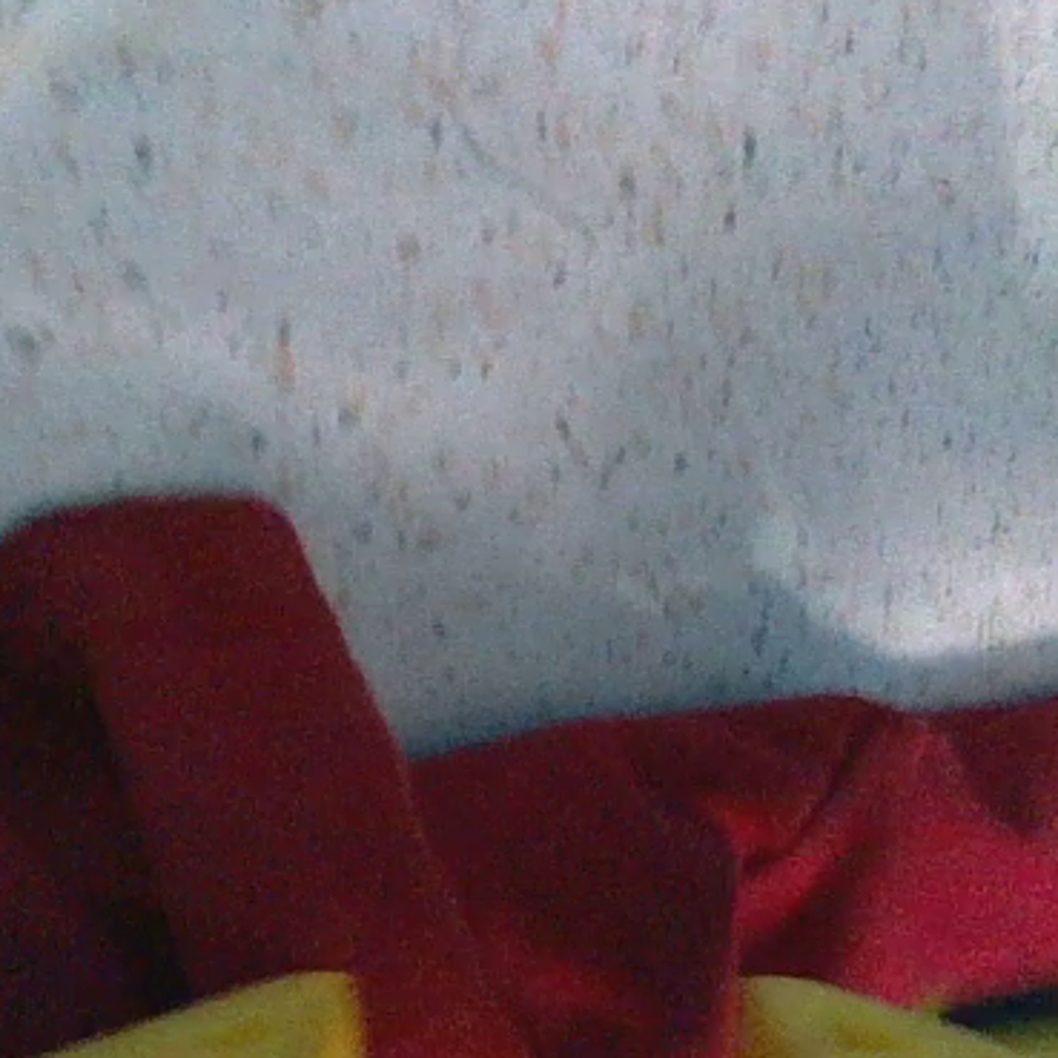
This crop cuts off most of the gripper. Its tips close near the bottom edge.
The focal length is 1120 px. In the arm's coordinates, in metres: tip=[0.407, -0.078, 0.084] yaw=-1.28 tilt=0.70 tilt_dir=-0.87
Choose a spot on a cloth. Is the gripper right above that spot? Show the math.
Cloth: pixel (139, 798)
Going straight down, the gripper lands at: (450, 969)
Offset right in the image: about -0.020 m
Offset up in the image: about 0.013 m
Image right, in the arm's axes = (cos(yaw), sin(yaw)) = (cos(-1.28), sin(-1.28)) = (0.287, -0.958)
Image up, in the arm's axes = (-sin(yaw), cos(yaw)) = (0.958, 0.287)
Move = offset right * image right + offset up * image up = -0.020 * (0.287, -0.958) + 0.013 * (0.958, 0.287) = (0.007, 0.023) m
New position = tip + move = (0.407, -0.078) + (0.007, 0.023) = (0.414, -0.055) m
Distance to move = sqrt(0.007^2 + 0.023^2) = 0.024 m
Lined up (within 0.02 m)? 0.024 >= 0.02, so no
